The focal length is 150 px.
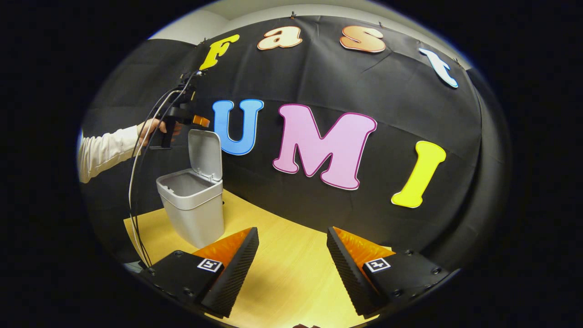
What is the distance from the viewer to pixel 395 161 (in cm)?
41.8

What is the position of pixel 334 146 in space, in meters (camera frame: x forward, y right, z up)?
(0.499, 0.148, 0.086)

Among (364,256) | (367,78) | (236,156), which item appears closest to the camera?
(364,256)

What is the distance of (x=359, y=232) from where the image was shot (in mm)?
598

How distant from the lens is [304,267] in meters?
0.47

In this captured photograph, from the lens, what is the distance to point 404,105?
337 millimetres

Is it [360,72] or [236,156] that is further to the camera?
[236,156]

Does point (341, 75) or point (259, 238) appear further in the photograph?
point (259, 238)

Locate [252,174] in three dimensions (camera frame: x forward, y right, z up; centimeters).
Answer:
(73.8, -21.0, -3.8)

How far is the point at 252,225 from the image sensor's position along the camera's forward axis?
0.67 meters

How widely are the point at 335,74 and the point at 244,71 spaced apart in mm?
437

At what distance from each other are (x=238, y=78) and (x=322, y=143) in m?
0.55

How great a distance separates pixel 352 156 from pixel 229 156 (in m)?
0.62

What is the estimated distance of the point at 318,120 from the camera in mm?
490

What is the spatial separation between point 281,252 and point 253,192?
0.41 meters

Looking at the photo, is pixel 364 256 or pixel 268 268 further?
pixel 268 268

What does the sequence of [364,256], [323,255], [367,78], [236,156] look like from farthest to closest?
[236,156] > [323,255] > [367,78] > [364,256]

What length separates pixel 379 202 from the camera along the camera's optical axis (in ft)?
1.63

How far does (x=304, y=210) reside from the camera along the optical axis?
0.69 metres

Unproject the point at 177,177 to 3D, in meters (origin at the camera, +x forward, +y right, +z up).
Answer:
(0.471, -0.487, -0.044)

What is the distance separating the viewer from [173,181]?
0.45m

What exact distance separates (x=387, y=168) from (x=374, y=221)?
0.29 meters
